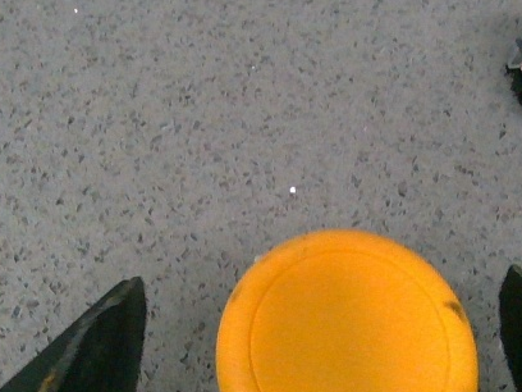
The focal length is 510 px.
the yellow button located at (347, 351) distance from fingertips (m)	0.028
